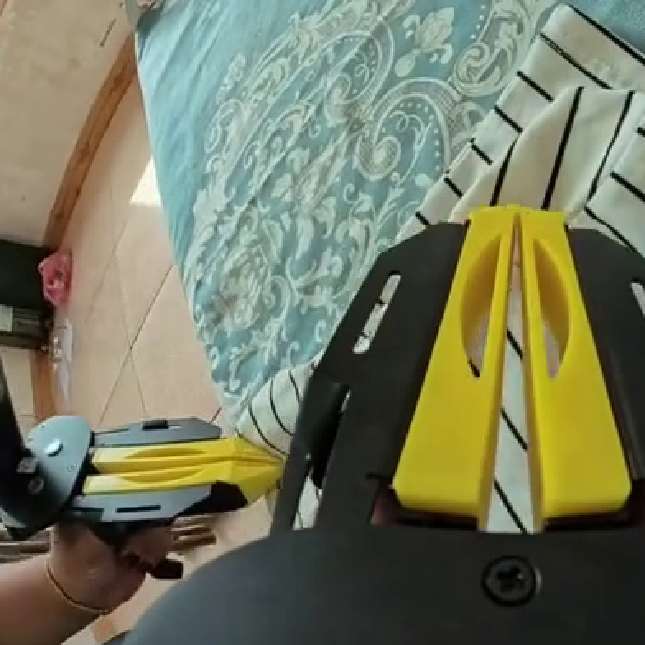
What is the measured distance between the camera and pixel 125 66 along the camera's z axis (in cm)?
285.3

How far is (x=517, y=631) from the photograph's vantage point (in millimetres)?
44

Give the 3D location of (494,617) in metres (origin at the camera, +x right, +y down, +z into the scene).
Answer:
(0.016, 0.035, 0.046)

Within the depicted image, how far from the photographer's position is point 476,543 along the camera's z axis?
53 millimetres

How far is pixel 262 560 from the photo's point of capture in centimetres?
5.9

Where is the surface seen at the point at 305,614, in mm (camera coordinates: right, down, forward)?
(-5, 35, 53)

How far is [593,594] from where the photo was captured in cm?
4.3

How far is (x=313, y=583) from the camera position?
0.055 meters

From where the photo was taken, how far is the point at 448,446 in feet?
0.227

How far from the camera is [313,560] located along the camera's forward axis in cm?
5.7

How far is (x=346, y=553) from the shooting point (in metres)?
0.057
